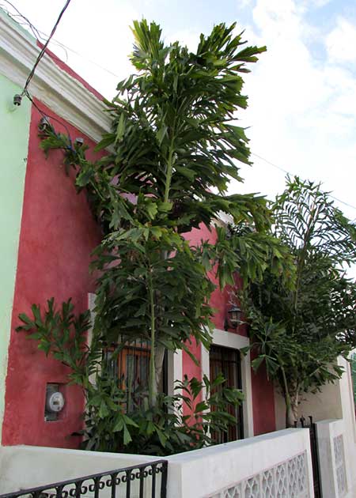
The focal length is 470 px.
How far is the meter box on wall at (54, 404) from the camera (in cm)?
399.2
